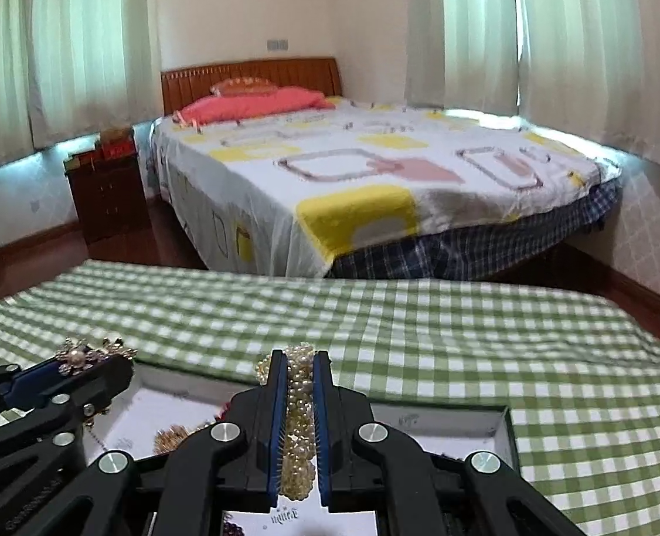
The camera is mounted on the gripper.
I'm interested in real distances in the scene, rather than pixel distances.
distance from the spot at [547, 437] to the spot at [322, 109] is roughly 86.0 inches
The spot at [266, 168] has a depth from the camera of 28.9 inches.
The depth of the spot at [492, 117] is 62.8 inches.
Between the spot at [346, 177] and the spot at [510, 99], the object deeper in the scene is the spot at [510, 99].
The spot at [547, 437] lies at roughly 9.7 inches from the camera.
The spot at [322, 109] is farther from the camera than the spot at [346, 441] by 79.8 inches.
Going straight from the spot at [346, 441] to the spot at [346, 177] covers 24.3 inches.
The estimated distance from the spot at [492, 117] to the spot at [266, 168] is 55.5 inches.
